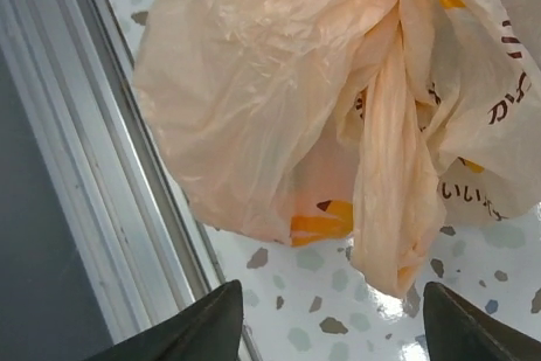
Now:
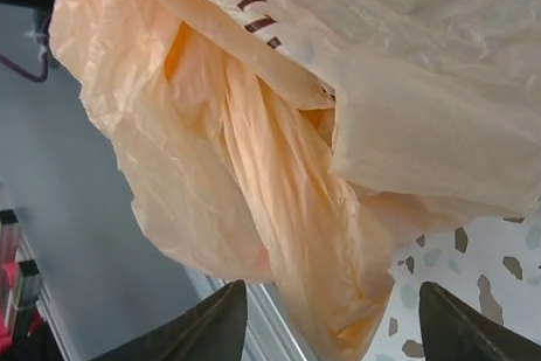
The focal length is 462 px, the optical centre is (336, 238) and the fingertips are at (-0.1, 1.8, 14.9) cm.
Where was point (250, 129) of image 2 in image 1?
[393, 100]
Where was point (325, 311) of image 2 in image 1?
[398, 253]
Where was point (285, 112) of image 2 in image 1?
[411, 99]
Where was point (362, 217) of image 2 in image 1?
[437, 191]
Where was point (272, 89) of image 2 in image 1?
[412, 81]
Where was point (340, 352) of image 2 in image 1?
[398, 290]
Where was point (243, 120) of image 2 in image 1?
[390, 93]
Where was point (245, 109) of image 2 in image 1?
[394, 86]
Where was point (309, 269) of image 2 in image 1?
[401, 216]
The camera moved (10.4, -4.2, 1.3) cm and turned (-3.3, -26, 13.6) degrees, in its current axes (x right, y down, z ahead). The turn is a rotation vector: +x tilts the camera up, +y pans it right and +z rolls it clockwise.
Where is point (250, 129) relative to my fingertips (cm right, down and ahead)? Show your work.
Same point in image 1: (393, 100)
Lens distortion: small
Corrected for the turn = (393, 100) rotated by (3.3, 26, -13.6) degrees = (590, 5)
Parallax in x = 590 - 250 = 340 px
Pixels from centre = 590 - 336 = 254 px
Depth = (focal length · move right - pixels from centre · move ahead) / parallax = (462 · 10.4 - 254 · 1.3) / 340 = (4804.8 - 330.2) / 340 = 4474.6 / 340 = 13.2 cm
Right of the camera = (x - centre x) · depth / focal length = (250 - 336) · 13.2 / 462 = -2.5 cm
Down from the camera = (y - centre y) · depth / focal length = (129 - 238) · 13.2 / 462 = -3.1 cm
Offset = (right, down, depth) - fingertips = (-2.5, -3.1, 13.2) - (-0.1, 1.8, 14.9) = (-2.4, -4.9, -1.7) cm
Between the fingers? no
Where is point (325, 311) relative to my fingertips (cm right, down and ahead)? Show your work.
Same point in image 1: (398, 253)
Lens distortion: small
Corrected for the turn = (398, 253) rotated by (3.3, 26, -13.6) degrees = (640, 180)
Parallax in x = 640 - 325 = 315 px
Pixels from centre = 640 - 336 = 304 px
Depth = (focal length · move right - pixels from centre · move ahead) / parallax = (462 · 10.4 - 304 · 1.3) / 315 = (4804.8 - 395.2) / 315 = 4409.6 / 315 = 14.0 cm
Right of the camera = (x - centre x) · depth / focal length = (325 - 336) · 14.0 / 462 = -0.3 cm
Down from the camera = (y - centre y) · depth / focal length = (311 - 238) · 14.0 / 462 = 2.2 cm
Offset = (right, down, depth) - fingertips = (-0.3, 2.2, 14.0) - (-0.1, 1.8, 14.9) = (-0.2, 0.4, -0.9) cm
Between the fingers? yes
